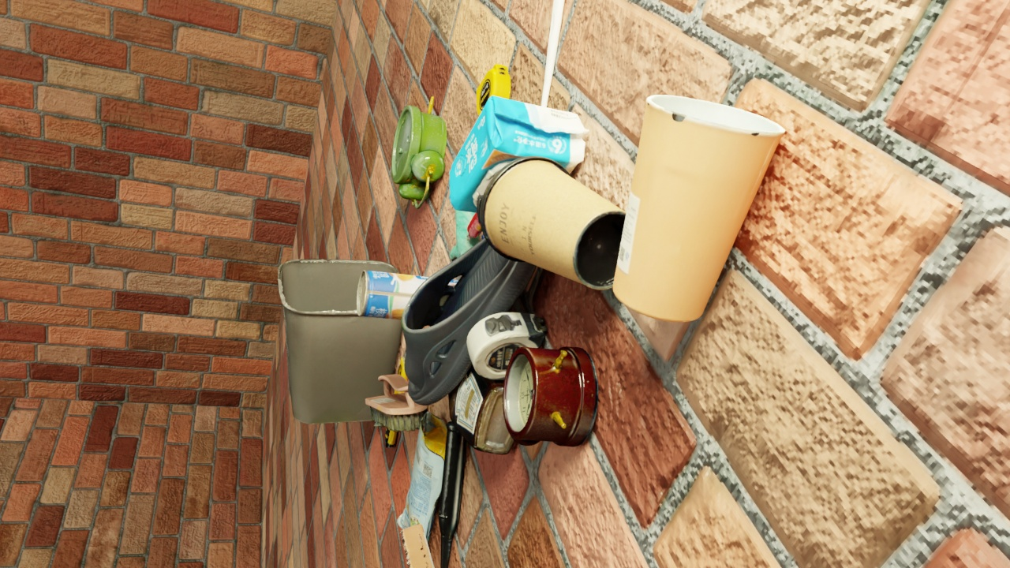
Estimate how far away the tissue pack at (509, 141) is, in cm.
67.1
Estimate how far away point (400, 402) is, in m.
0.99
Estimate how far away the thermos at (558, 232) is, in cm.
57.9
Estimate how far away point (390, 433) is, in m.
1.11
